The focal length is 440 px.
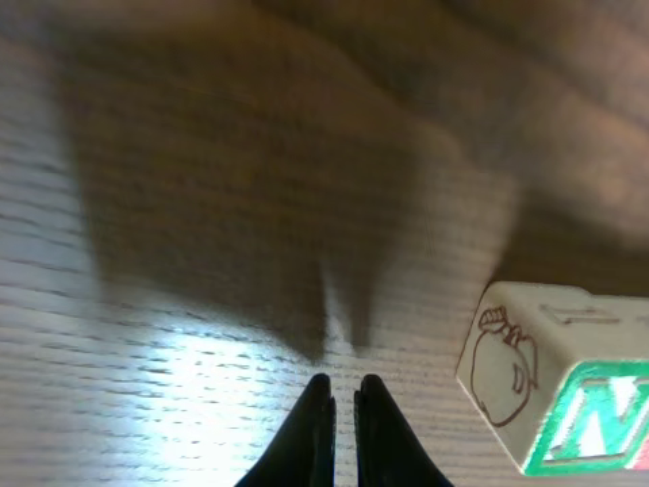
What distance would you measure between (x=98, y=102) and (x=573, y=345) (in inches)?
3.74

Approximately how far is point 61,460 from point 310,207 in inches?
3.11

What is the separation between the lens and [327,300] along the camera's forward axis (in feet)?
0.32

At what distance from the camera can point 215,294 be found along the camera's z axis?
90 millimetres

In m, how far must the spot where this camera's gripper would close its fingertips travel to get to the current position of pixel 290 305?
0.02

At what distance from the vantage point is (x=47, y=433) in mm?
95

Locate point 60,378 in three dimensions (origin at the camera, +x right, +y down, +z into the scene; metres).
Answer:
(-0.054, 0.027, 0.090)

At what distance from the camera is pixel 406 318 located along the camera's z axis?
0.10 metres

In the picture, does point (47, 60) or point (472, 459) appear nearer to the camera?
point (47, 60)

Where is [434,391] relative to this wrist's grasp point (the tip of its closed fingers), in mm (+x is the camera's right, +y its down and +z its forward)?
(26, 5, 19)

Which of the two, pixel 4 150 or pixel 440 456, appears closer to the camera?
pixel 4 150

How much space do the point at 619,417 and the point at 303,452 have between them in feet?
0.22

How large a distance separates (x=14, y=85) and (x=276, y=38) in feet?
0.14

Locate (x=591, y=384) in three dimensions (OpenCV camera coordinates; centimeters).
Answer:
(5.1, 2.7, 8.1)

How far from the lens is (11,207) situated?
76mm

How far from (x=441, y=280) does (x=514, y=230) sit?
0.02 m

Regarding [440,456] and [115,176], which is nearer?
[115,176]

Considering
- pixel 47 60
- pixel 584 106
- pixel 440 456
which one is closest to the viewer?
pixel 47 60

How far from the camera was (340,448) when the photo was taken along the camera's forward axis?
0.12m

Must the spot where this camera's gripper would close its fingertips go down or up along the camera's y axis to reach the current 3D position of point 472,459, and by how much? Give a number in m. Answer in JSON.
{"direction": "down", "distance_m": 0.031}

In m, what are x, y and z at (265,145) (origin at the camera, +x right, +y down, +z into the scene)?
(-0.011, -0.018, 0.080)

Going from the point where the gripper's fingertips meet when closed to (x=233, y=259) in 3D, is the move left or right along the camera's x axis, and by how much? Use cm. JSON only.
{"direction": "left", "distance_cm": 2.1}

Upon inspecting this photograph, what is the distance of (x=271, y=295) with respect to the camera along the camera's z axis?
9.3 cm

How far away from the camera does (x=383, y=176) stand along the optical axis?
87 mm

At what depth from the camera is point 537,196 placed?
0.10 m

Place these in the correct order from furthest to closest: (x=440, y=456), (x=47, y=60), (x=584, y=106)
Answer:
(x=440, y=456)
(x=584, y=106)
(x=47, y=60)

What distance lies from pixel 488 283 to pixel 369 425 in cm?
4.9
